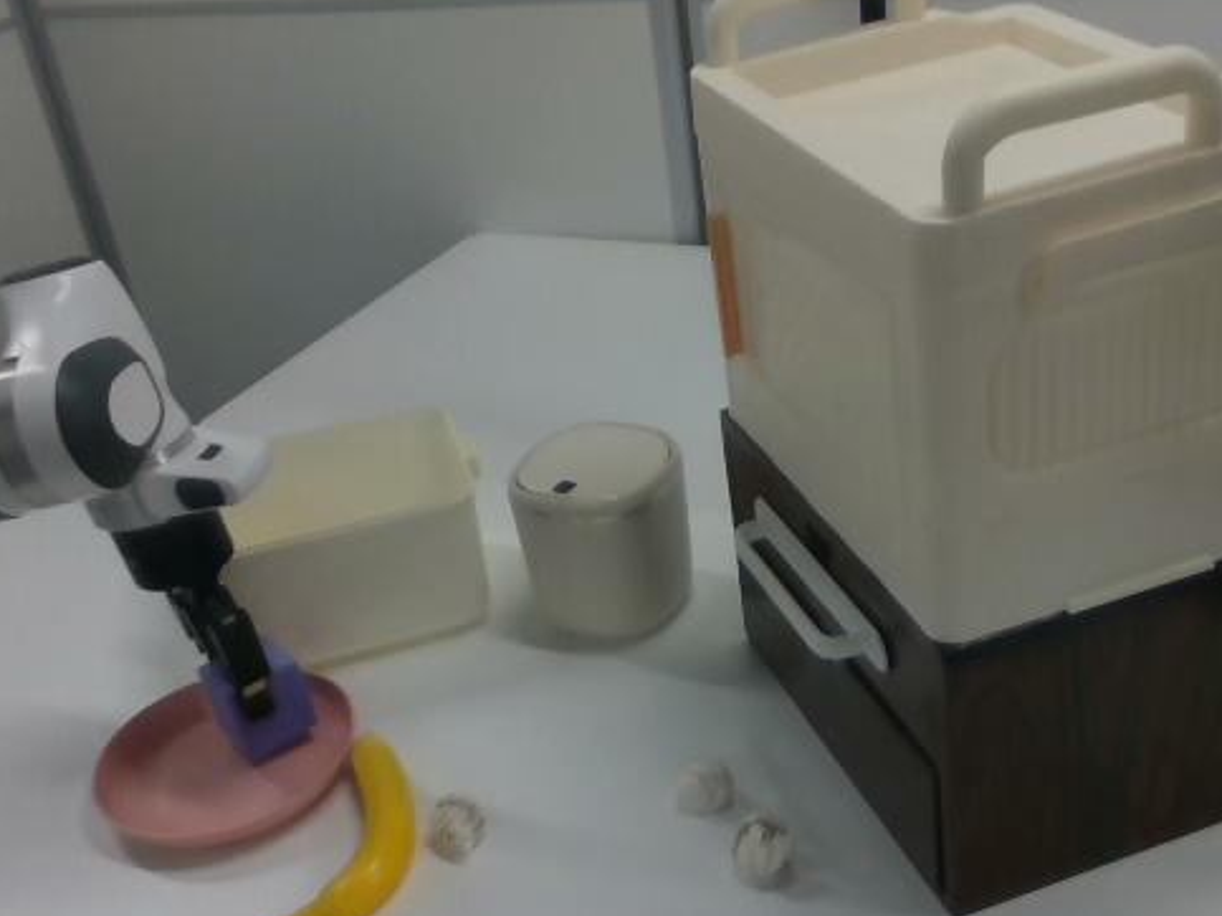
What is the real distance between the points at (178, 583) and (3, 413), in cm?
20.0
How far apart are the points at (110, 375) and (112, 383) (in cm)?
0.6
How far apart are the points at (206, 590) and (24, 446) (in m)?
0.202
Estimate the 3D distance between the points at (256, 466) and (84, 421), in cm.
15.4
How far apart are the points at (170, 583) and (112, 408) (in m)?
0.178
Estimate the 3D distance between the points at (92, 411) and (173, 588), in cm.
18.9
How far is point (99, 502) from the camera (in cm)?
105.0
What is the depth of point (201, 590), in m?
1.094
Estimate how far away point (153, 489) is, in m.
1.041
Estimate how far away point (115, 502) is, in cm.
104.6
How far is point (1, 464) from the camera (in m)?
0.929
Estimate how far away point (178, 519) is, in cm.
109.1
